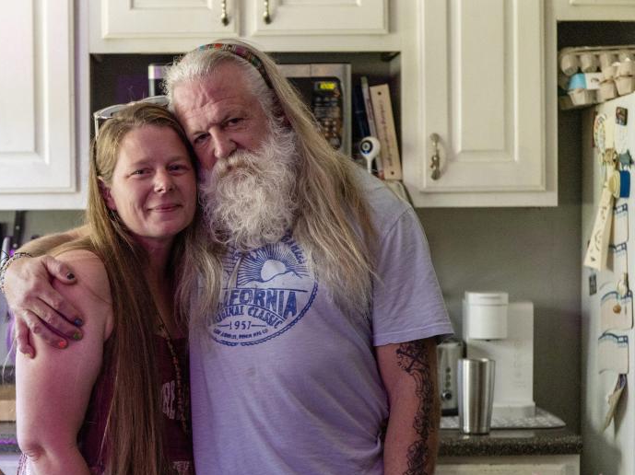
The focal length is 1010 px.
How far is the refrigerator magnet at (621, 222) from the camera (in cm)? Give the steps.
Endpoints: (621, 200), (619, 244)
Physical size ≈ 11.7 cm
Size in the image = √((621 - 619)² + (244 - 200)²) = 44 px
Depth = focal length × physical size / size in the image = 1010 × 11.7 / 44 = 268.6 cm
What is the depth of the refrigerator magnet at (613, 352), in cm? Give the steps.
Endpoints: (613, 332), (613, 371)
Physical size ≈ 10.9 cm
Size in the image = 371 - 332 = 39 px
Depth = focal length × physical size / size in the image = 1010 × 10.9 / 39 = 282.3 cm
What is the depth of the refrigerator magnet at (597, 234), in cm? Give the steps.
Endpoints: (605, 186), (595, 270)
Physical size ≈ 23.1 cm
Size in the image = √((605 - 595)² + (270 - 186)²) = 85 px
Depth = focal length × physical size / size in the image = 1010 × 23.1 / 85 = 274.5 cm
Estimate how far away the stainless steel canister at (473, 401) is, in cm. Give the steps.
Endpoints: (476, 358), (476, 434)
Physical size ≈ 19.9 cm
Size in the image = 434 - 358 = 76 px
Depth = focal length × physical size / size in the image = 1010 × 19.9 / 76 = 264.5 cm
